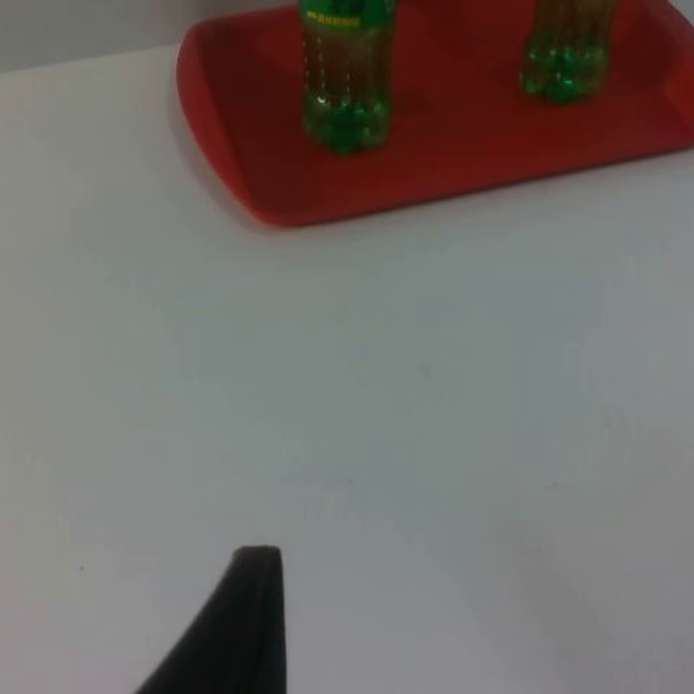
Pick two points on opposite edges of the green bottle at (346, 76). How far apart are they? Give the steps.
Physical size: about 5.6 cm
Edge pixels: (305, 76), (389, 76)
Size in pixels = 389 - 305 = 84 px
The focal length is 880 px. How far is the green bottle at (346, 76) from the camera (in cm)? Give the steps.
Depth = focal length * physical size / size in pixels = 880 * 5.6 / 84 = 58.7 cm
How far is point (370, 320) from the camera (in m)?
0.53
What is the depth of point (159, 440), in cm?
47.9
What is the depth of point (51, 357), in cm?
51.8
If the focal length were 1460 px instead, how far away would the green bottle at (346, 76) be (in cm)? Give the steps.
Depth = focal length * physical size / size in pixels = 1460 * 5.6 / 84 = 97.3 cm
